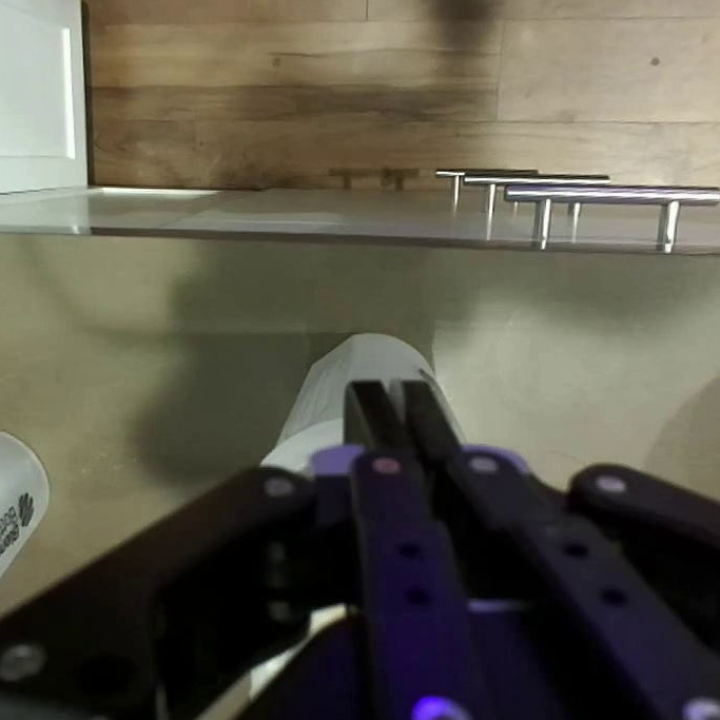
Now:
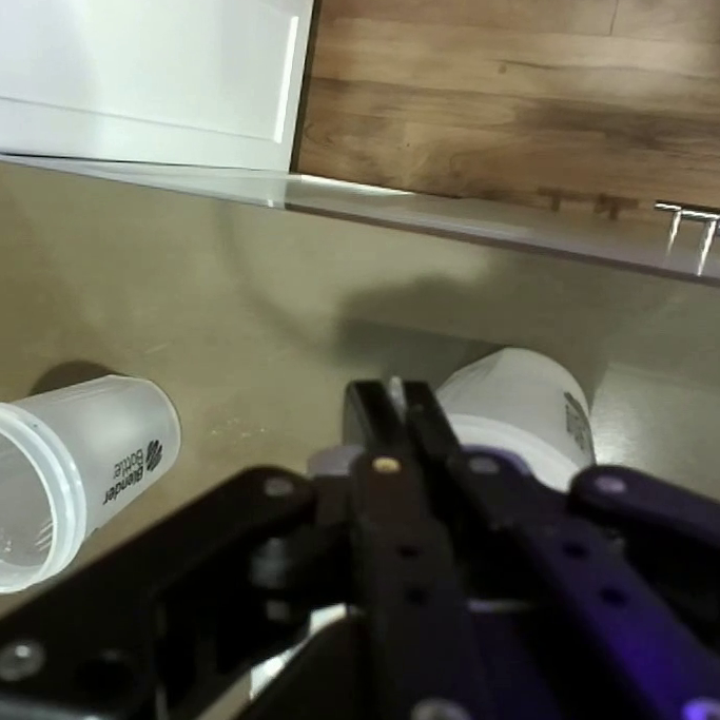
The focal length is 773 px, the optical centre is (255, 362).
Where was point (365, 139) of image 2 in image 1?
[158, 143]
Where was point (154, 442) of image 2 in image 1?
[24, 495]
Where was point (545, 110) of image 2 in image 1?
[322, 96]
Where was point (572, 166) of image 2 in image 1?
[355, 145]
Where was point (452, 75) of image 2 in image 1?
[230, 71]
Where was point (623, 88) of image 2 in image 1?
[386, 68]
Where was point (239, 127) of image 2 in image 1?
[30, 148]
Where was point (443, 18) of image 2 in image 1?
[211, 17]
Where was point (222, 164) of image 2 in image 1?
[20, 189]
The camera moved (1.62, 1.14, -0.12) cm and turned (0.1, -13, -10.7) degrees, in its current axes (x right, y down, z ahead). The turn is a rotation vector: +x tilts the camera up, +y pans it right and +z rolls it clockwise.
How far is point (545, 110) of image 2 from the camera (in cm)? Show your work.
Match in image 1: (322, 96)
Lens distortion: small
Without the rotation = (322, 96) rotated by (-0.1, 13, 10.7) degrees = (556, 118)
Disparity in x = 556 - 545 = 11 px
Pixels from centre = 556 - 255 = 301 px
Depth = (focal length * move right - pixels from centre * move ahead) / disparity = (773 * 1.62 - 301 * (-0.12)) / 11 = (1252.26 - (-36.12)) / 11 = 1288.38 / 11 = 117.1 cm
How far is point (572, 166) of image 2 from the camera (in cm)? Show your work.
Match in image 1: (355, 145)
Lens distortion: small
Without the rotation = (355, 145) rotated by (-0.1, 13, 10.7) degrees = (583, 173)
Disparity in x = 583 - 572 = 11 px
Pixels from centre = 583 - 255 = 328 px
Depth = (focal length * move right - pixels from centre * move ahead) / disparity = (773 * 1.62 - 328 * (-0.12)) / 11 = (1252.26 - (-39.36)) / 11 = 1291.62 / 11 = 117.4 cm
